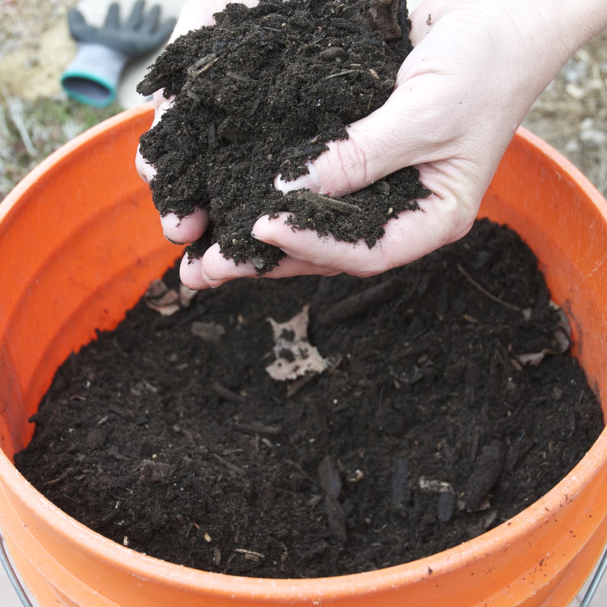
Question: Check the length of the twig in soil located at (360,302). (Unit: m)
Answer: 0.047m

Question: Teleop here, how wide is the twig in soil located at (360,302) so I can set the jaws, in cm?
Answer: 1.1cm

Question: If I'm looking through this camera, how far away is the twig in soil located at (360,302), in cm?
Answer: 46.3cm

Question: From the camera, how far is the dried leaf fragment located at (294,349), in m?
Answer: 0.464m

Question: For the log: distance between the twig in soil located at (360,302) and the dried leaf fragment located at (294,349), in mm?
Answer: 42mm

